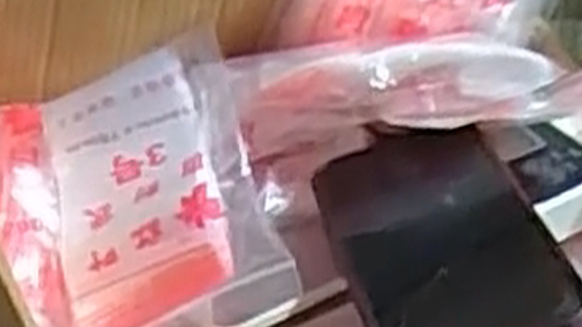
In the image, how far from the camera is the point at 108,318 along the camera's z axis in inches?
21.20

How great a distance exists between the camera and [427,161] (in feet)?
1.947

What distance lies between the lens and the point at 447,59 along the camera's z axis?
57.6cm

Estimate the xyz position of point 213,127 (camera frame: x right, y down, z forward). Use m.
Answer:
(-0.037, -0.017, 0.592)

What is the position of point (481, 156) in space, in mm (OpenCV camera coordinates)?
(88, -3, 590)

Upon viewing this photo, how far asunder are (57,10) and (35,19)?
1.3 cm

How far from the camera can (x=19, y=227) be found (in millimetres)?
570

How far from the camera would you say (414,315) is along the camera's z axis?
2.005ft

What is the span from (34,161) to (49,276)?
79mm

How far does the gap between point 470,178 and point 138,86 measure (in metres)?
0.163

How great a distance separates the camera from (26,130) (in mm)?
627

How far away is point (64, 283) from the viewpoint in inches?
22.04

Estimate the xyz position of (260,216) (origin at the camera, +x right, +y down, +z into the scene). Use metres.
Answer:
(-0.014, 0.024, 0.568)

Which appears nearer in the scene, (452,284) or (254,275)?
(254,275)

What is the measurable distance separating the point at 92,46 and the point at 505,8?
222 millimetres

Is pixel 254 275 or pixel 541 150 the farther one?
pixel 541 150

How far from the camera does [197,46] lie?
0.635m

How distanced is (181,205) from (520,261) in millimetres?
160

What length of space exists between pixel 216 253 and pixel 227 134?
7.5 cm

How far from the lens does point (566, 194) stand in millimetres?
572
